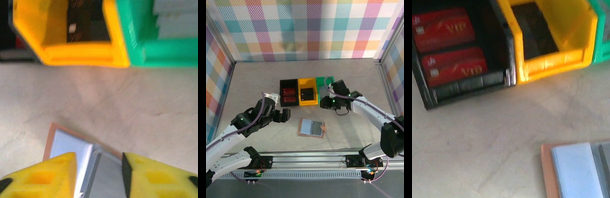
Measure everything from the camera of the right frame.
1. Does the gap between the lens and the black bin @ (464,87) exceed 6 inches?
Yes.
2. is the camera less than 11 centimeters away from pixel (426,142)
No.
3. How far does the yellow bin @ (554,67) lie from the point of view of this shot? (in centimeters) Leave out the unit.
32.1
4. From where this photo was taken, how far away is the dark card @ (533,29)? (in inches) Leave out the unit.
14.9
